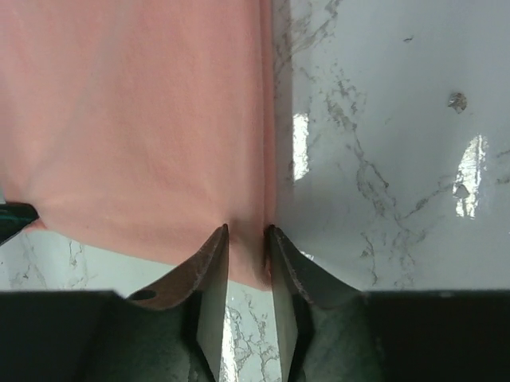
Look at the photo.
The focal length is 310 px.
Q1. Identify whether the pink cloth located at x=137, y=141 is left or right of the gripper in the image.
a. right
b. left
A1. b.

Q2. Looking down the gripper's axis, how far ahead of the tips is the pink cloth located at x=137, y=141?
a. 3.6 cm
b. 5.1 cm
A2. b.

